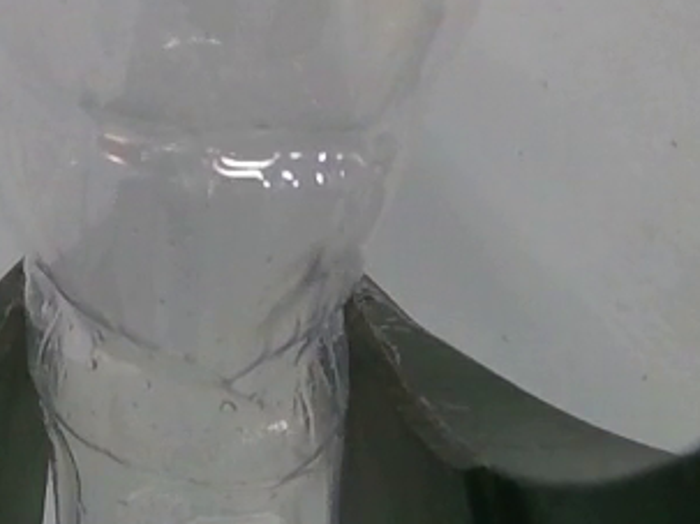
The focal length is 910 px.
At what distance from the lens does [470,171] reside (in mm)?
286

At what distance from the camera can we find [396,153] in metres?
0.29

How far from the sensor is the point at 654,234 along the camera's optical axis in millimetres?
276

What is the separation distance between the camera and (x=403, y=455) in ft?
0.30

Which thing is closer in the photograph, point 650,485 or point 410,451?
point 650,485

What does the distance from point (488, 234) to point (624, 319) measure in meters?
0.04

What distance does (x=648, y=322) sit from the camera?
0.885 feet

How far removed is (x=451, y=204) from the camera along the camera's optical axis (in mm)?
284

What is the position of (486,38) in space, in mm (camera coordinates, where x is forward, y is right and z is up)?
(297, 44, 73)

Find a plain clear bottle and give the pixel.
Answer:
(232, 70)

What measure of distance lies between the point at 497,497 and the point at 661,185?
232 millimetres

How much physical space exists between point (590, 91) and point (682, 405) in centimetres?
9.5

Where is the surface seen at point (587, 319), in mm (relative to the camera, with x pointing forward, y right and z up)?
(271, 66, -15)

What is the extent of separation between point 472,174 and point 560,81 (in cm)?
4.1

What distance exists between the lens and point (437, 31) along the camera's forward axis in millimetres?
299

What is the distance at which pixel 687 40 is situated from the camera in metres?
0.29

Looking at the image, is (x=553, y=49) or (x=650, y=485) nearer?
(x=650, y=485)
